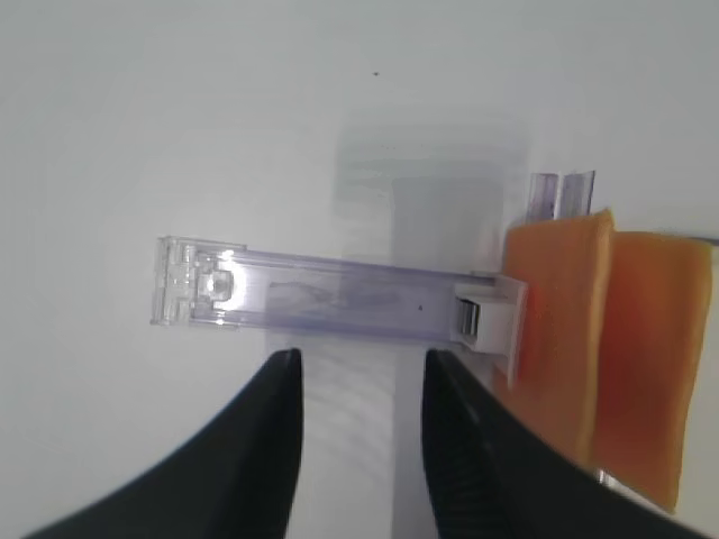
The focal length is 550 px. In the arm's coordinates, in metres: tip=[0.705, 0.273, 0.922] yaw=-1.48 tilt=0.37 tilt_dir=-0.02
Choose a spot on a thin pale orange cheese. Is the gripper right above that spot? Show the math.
Thin pale orange cheese: at (660, 283)
Where the gripper would land: (347, 303)
Error right in the picture: about 0.098 m
Error up in the picture: about 0.014 m
Picture right, in the arm's axes = (cos(yaw), sin(yaw)) = (cos(-1.48), sin(-1.48)) = (0.091, -0.996)
Picture up, in the arm's axes = (-sin(yaw), cos(yaw)) = (0.996, 0.091)
Move = error right * picture right + error up * picture up = 0.098 * (0.091, -0.996) + 0.014 * (0.996, 0.091) = (0.023, -0.096) m
New position = tip + move = (0.705, 0.273) + (0.023, -0.096) = (0.728, 0.177) m
Length of the move = sqrt(0.023^2 + (-0.096)^2) = 0.099 m
Lined up (within 0.02 m)? 0.099 >= 0.02, so no
